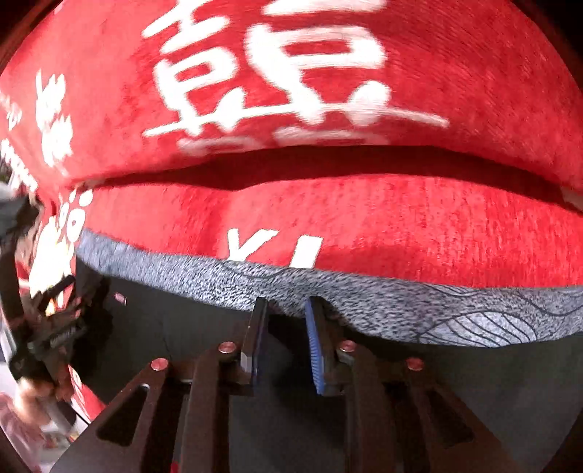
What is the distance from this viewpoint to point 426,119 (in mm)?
86

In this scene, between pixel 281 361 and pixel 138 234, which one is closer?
pixel 281 361

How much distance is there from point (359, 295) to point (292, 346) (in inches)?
1.84

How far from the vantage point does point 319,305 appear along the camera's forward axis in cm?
10.8

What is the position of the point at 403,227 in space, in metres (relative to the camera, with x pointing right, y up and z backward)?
(0.074, 0.013, -0.129)

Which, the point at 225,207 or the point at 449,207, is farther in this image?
the point at 225,207

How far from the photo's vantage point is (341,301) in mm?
113

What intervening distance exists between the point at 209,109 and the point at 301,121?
0.190 ft

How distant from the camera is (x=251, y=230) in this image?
0.587 ft

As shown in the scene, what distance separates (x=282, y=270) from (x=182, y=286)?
76 mm

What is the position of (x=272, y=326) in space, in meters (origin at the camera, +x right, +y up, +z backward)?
(-0.008, -0.046, -0.124)

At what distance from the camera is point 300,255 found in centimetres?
15.0

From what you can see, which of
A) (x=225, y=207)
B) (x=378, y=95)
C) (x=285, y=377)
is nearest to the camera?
(x=378, y=95)

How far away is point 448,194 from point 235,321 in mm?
166

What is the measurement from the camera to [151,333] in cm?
15.4

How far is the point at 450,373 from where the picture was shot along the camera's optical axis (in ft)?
0.281

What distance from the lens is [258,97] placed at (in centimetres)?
10.3

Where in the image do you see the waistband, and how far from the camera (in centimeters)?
(364, 302), 10.9 centimeters
